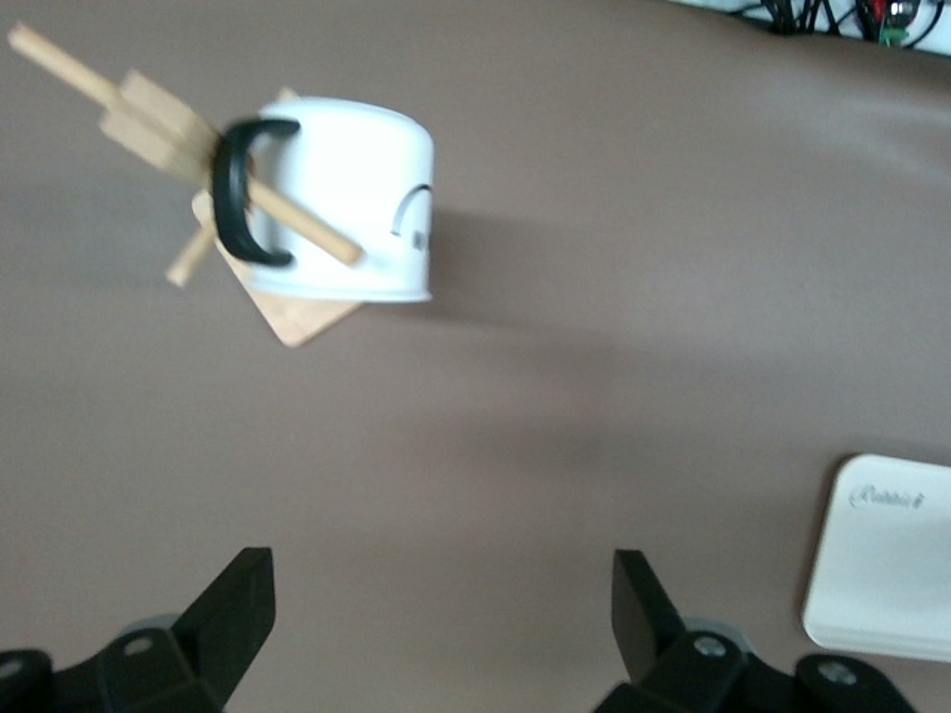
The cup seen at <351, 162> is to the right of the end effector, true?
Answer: No.
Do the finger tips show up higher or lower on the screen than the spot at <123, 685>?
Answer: Higher.
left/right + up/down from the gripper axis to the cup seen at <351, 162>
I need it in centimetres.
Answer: Left 4.3 centimetres, up 13.8 centimetres.
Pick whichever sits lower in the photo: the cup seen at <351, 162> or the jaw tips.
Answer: The jaw tips.
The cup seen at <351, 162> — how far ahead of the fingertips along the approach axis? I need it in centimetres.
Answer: 8.5 centimetres.
